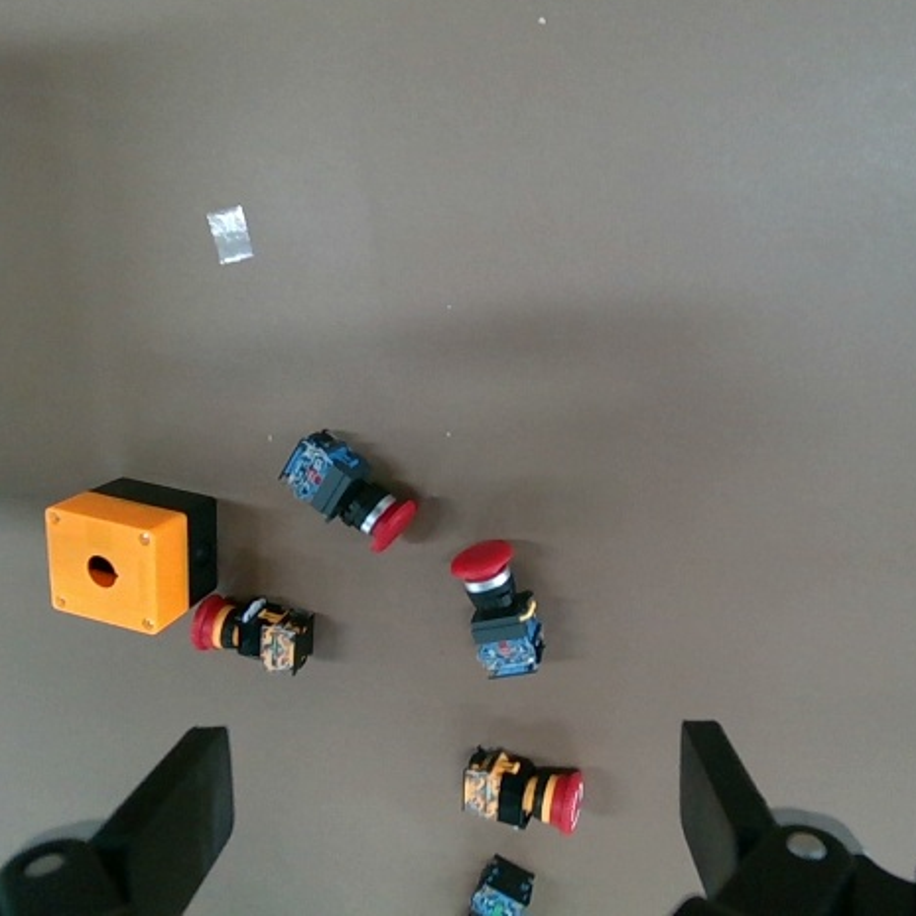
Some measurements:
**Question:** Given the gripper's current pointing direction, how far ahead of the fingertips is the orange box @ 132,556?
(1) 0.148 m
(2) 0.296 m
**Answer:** 2

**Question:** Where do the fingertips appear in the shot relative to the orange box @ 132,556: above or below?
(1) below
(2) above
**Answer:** 1

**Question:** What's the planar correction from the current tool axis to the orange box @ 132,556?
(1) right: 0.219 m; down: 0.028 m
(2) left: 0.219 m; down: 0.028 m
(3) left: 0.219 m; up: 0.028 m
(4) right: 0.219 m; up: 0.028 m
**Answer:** 2

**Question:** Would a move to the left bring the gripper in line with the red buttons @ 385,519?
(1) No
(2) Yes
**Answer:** 2

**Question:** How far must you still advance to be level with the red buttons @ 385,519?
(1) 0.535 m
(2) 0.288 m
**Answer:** 2

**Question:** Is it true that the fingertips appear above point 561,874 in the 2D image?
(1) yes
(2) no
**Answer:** 1

